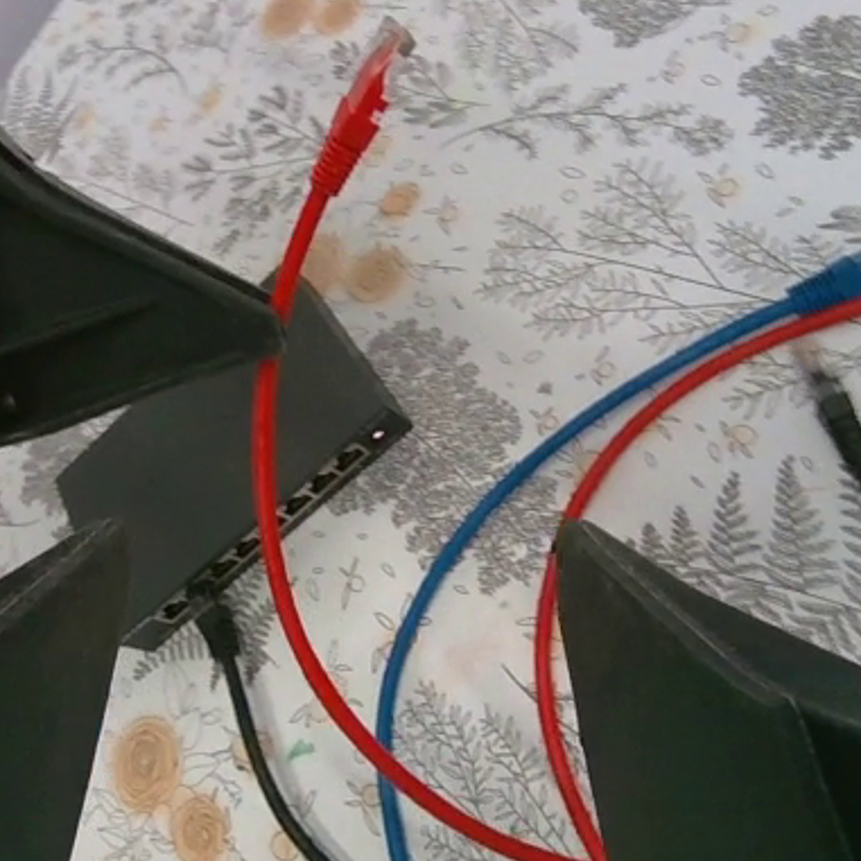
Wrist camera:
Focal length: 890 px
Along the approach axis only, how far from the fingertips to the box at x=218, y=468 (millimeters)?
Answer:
152
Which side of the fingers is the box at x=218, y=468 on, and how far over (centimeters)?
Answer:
left by 5.6
